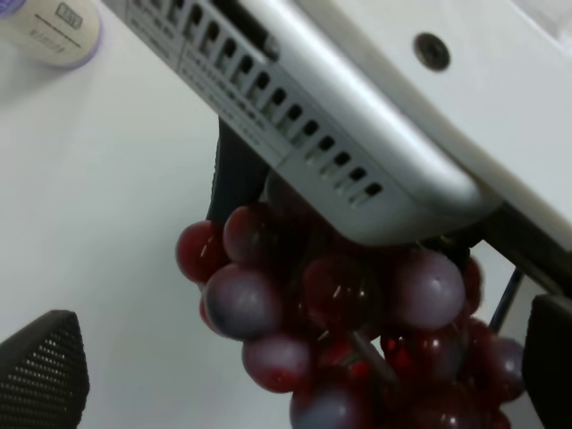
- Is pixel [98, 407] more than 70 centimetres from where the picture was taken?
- no
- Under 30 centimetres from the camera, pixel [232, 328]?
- yes
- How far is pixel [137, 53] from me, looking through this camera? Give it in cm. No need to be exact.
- 44 centimetres
